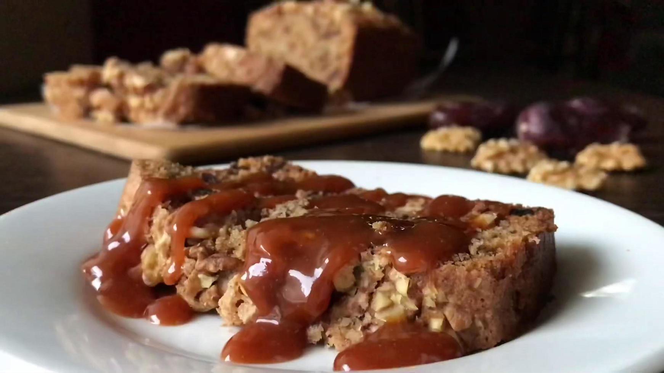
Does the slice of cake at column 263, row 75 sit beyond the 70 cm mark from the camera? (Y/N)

N.

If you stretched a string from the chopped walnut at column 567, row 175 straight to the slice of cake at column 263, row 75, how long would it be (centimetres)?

16.6 cm.

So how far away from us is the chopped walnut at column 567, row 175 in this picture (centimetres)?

39.5 cm.

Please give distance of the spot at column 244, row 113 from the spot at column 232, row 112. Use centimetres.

1.0 cm.

